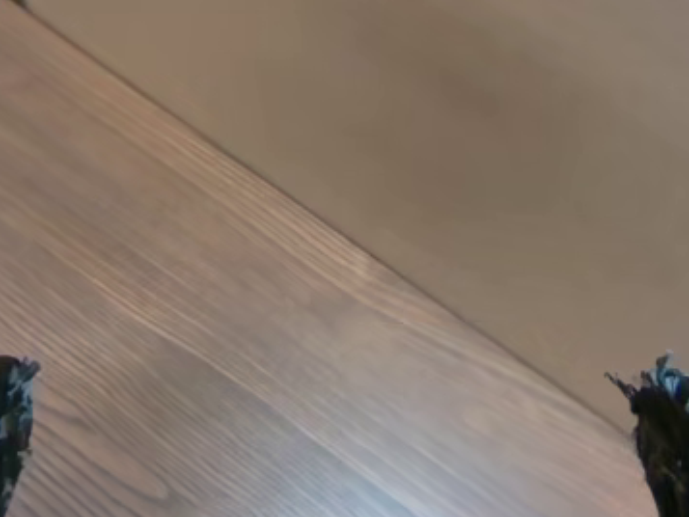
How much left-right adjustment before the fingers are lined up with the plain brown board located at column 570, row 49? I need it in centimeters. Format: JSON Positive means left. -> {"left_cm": -12.4}
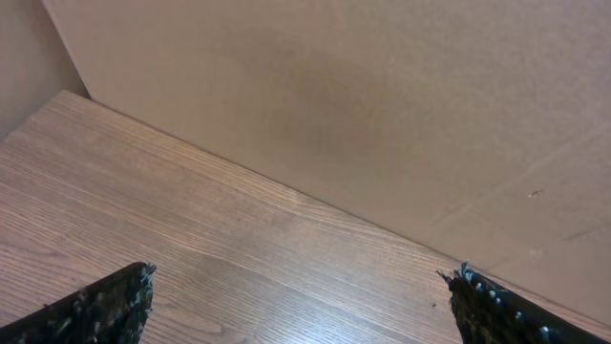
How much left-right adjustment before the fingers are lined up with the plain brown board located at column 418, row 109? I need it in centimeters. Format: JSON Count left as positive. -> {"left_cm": -12.7}
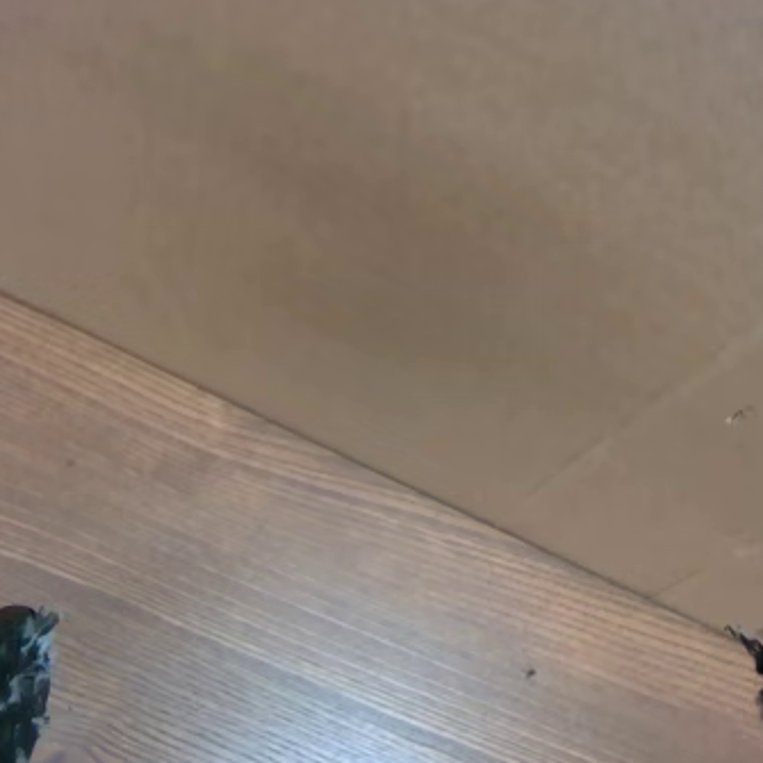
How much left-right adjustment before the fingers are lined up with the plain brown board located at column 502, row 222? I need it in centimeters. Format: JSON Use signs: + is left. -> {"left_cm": -4.2}
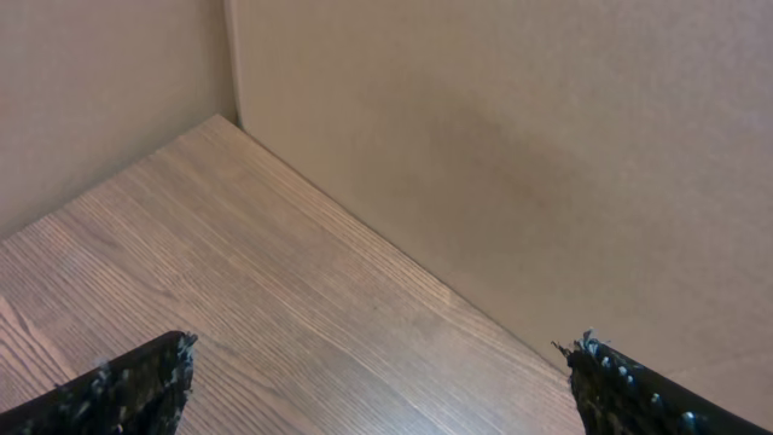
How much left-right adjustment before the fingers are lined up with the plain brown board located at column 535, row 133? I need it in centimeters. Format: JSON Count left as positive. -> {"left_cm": -13.1}
